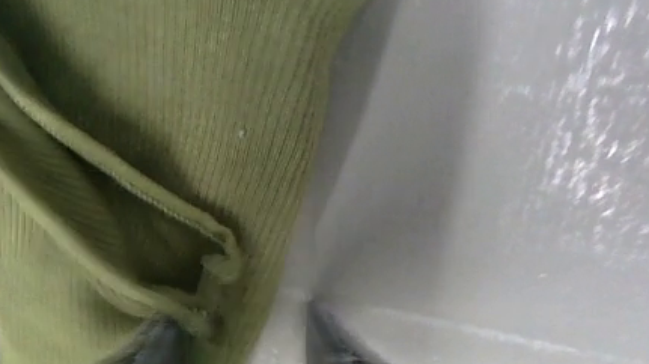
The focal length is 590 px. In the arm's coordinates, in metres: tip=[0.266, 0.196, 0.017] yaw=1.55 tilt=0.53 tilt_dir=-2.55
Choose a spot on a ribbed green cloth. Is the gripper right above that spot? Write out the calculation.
Ribbed green cloth: pixel (121, 33)
Going straight down, the gripper lands at: (245, 315)
Offset right in the image ≈ -0.022 m
Offset up in the image ≈ 0.069 m
Image right, in the arm's axes = (cos(yaw), sin(yaw)) = (cos(1.55), sin(1.55)) = (0.021, 1.000)
Image up, in the arm's axes = (-sin(yaw), cos(yaw)) = (-1.000, 0.021)
Move = offset right * image right + offset up * image up = -0.022 * (0.021, 1.000) + 0.069 * (-1.000, 0.021) = (-0.069, -0.021) m
Target = tip + move = (0.266, 0.196) + (-0.069, -0.021) = (0.197, 0.175) m
Length of the move = sqrt((-0.069)^2 + (-0.021)^2) = 0.072 m
Lined up (within 0.02 m)? 0.072 >= 0.02, so no
